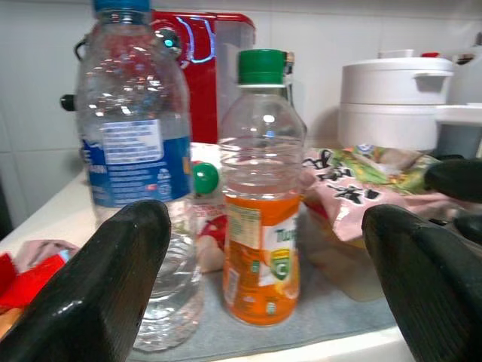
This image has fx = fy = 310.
1. Does the orange juice bottle measure less than 90 mm from side to side? Answer yes or no.
Yes
2. What would a ruler say the orange juice bottle is, lengthwise in mm? Just the number.
180
3. Let me know the depth of the grey mat. Measure in mm. Just the number.
223
4. what depth is the orange juice bottle at
Measure in mm. Just the number.
189
